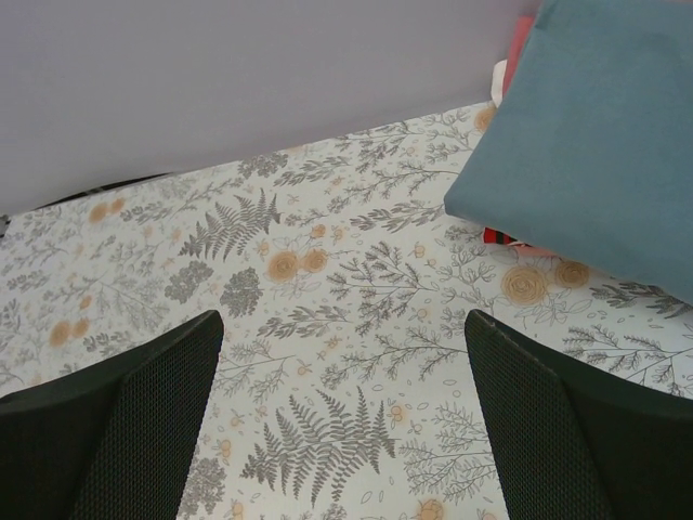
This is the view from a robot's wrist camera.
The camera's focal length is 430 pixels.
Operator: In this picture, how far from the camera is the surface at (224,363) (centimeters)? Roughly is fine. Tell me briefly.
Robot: Approximately 47 cm.
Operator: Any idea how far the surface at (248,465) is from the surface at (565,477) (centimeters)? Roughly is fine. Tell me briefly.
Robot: The distance is about 39 cm.
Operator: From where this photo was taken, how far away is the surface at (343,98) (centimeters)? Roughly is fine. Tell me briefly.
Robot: 52 cm or so.
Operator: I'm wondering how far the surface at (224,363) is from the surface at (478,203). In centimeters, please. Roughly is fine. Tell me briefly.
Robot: I'd say 32 cm.
